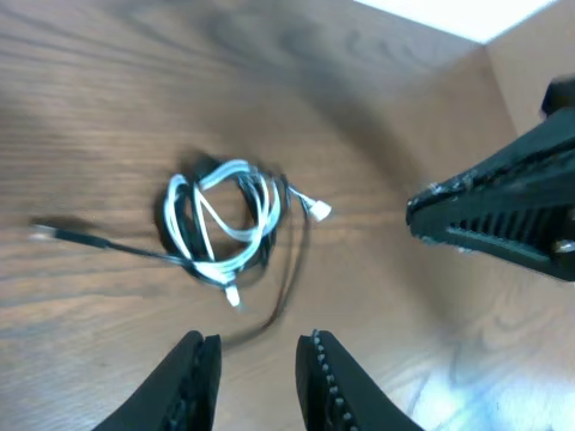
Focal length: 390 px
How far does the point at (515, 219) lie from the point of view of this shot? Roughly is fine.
170 mm
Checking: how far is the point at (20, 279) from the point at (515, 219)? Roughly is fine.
275 mm
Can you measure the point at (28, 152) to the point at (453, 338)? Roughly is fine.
532 mm
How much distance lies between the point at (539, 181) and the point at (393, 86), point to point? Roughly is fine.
501 mm
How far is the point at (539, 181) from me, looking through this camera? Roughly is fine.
156 mm
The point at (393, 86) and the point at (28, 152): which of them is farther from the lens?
the point at (393, 86)
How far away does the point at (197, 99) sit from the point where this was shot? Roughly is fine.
361 mm
